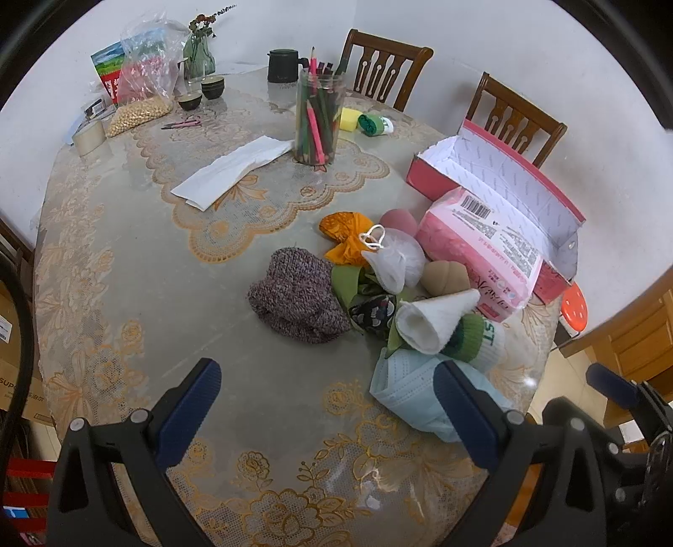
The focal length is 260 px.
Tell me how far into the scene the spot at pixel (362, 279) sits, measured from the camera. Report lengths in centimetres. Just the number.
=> 20.8
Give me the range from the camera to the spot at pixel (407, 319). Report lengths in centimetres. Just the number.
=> 18.4
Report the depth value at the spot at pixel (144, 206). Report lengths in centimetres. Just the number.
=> 27.1
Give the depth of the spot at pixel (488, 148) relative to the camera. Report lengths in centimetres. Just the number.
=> 33.1
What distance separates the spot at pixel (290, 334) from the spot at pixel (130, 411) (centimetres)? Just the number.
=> 16.3
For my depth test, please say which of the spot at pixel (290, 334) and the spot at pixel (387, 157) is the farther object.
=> spot at pixel (387, 157)
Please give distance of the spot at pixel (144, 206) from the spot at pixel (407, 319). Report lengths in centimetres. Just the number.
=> 34.3
